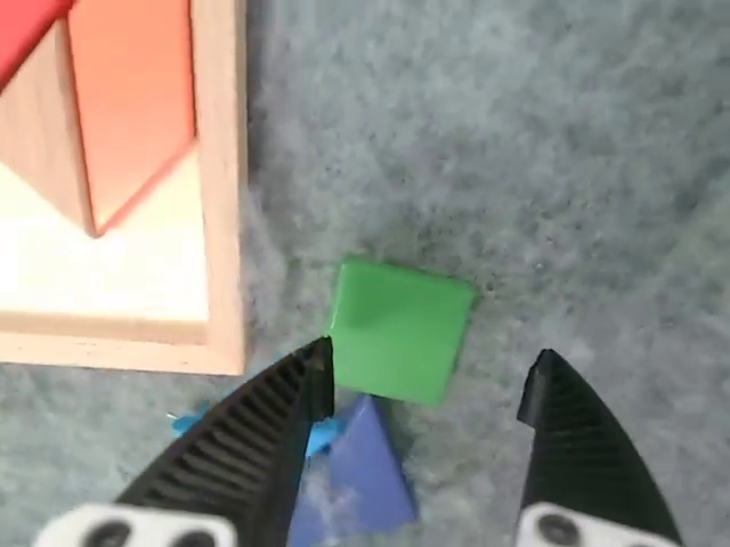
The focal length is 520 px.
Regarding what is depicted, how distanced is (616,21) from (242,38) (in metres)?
0.08

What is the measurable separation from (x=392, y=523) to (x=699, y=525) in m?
0.10

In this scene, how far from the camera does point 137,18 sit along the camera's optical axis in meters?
0.11

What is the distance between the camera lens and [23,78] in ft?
0.38

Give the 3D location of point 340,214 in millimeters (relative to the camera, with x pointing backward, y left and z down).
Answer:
(-134, 5, -14)

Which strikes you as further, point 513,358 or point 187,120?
point 513,358

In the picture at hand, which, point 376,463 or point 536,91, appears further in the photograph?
point 376,463

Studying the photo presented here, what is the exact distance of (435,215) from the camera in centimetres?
13.3

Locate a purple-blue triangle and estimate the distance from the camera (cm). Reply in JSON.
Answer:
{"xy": [355, 480], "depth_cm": 15.5}

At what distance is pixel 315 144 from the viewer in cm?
12.8

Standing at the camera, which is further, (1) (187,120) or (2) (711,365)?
(2) (711,365)

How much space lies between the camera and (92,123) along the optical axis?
0.12 metres

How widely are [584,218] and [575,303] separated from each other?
0.02 meters

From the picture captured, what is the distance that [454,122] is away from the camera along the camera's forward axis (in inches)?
4.89

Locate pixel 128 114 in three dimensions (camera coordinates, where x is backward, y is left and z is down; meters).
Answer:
(-0.121, 0.053, -0.035)

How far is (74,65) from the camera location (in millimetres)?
116

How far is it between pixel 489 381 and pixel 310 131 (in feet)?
0.28

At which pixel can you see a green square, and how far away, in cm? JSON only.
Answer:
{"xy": [398, 331], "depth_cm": 13.6}

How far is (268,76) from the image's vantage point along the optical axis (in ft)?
0.40
